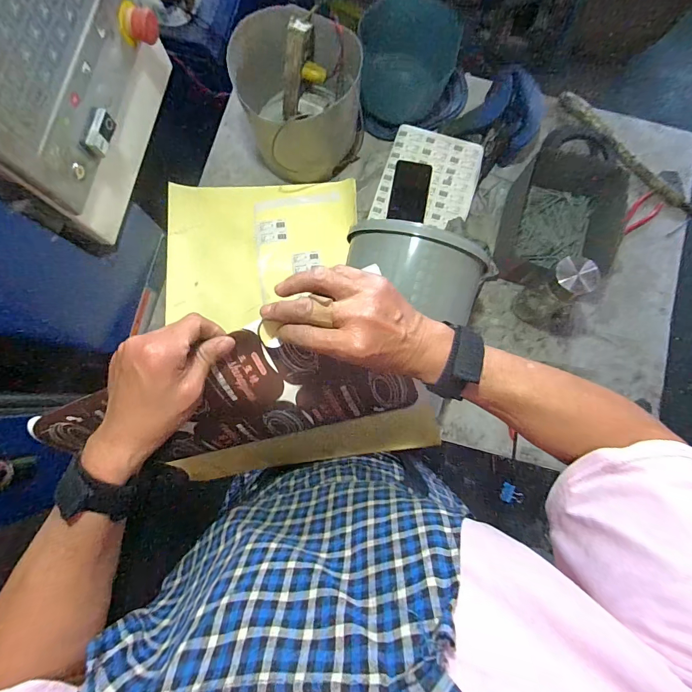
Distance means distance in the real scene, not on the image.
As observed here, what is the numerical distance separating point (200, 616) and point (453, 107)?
97.6 centimetres

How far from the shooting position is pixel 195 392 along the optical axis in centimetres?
28.1

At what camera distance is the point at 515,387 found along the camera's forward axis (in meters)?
0.29

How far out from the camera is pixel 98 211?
0.55 m

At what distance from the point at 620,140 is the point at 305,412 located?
97.9 cm

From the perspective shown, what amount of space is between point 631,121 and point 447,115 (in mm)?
413

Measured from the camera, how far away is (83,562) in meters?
0.25

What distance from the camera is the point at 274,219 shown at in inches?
30.19

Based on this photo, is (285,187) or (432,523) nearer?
(432,523)

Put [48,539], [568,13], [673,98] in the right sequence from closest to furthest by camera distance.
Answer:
1. [48,539]
2. [568,13]
3. [673,98]

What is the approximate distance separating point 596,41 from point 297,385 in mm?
1822

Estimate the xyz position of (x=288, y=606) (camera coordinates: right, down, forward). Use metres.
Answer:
(-0.035, 0.158, 0.228)

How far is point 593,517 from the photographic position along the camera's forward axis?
25.2 centimetres

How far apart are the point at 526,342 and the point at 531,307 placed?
0.07 m

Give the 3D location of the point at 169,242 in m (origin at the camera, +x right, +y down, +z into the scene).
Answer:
(-0.352, -0.206, 0.750)

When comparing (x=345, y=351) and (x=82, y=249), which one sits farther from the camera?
(x=82, y=249)

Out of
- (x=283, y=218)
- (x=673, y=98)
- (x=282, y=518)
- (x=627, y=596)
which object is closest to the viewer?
(x=627, y=596)

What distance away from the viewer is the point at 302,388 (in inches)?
13.42

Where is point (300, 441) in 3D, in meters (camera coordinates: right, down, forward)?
(-0.056, 0.119, 0.466)

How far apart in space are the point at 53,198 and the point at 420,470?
1.890 feet

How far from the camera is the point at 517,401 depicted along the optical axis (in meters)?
0.29

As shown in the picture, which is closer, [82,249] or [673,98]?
[82,249]

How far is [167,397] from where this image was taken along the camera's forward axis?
0.27 meters
